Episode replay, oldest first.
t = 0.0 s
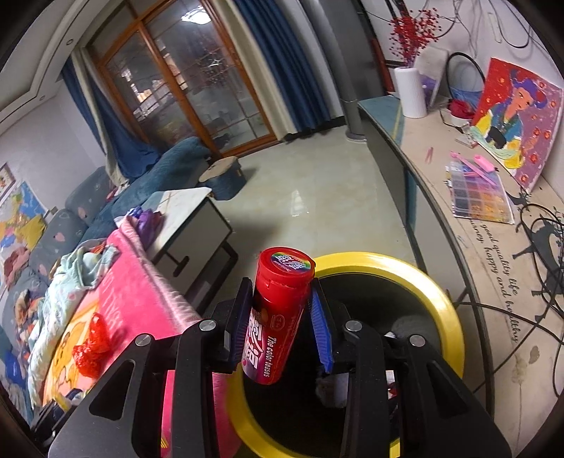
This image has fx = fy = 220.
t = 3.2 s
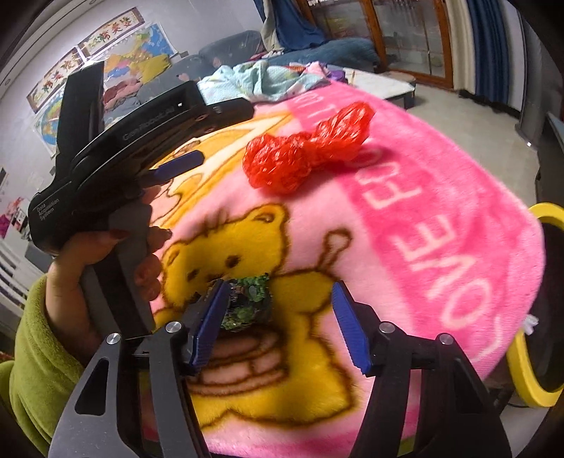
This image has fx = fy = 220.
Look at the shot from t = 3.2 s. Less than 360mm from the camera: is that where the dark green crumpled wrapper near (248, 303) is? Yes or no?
yes
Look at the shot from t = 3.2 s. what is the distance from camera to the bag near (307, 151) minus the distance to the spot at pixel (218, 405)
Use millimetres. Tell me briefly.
About 81mm further away.
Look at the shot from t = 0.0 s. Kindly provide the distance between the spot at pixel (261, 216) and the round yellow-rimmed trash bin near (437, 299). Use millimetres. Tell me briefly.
~1193mm
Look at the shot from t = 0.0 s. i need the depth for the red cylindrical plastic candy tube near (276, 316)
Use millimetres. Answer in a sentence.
The red cylindrical plastic candy tube near (276, 316) sits about 105mm away.
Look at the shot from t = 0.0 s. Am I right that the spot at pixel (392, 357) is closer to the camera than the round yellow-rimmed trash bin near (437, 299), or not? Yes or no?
yes
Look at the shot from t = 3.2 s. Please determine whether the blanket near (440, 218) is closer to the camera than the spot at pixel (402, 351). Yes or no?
no
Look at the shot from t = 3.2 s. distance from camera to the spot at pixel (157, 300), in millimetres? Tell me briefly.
Maybe 195mm.
